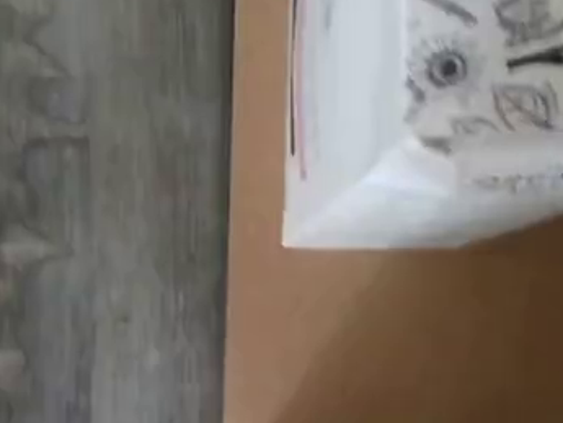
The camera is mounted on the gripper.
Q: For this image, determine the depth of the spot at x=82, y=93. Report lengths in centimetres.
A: 42.0cm
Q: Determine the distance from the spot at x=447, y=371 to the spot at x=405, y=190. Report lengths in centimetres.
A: 15.5cm
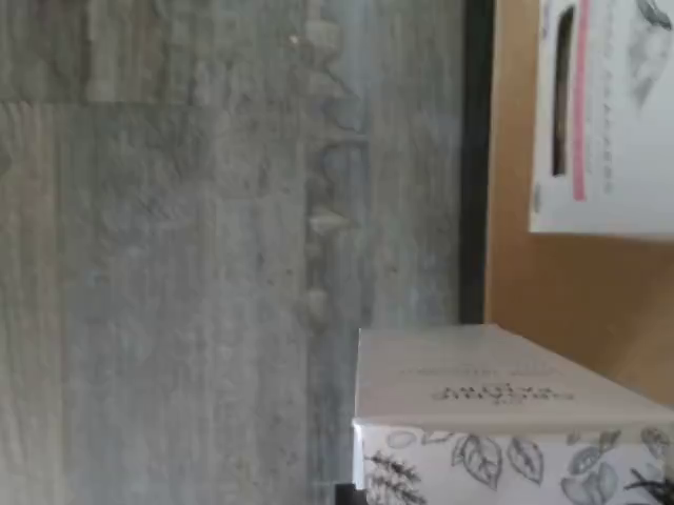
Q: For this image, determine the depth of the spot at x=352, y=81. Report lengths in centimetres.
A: 38.0cm
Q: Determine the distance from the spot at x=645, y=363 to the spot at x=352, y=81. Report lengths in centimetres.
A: 22.5cm
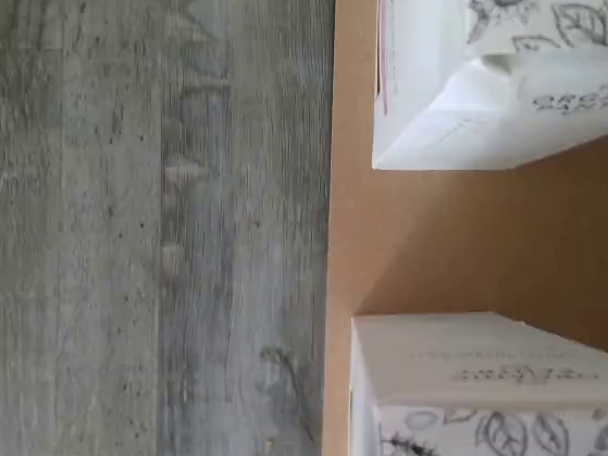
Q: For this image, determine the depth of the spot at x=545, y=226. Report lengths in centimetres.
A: 30.0cm
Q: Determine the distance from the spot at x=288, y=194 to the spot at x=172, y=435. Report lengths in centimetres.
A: 15.0cm
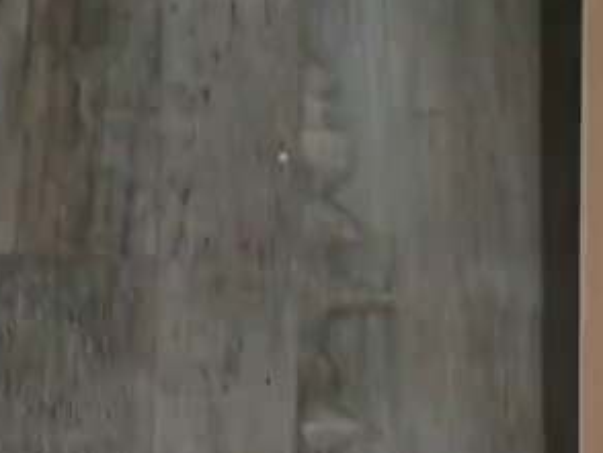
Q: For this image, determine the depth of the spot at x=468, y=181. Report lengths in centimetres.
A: 48.6cm
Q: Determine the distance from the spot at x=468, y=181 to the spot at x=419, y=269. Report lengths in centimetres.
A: 4.0cm
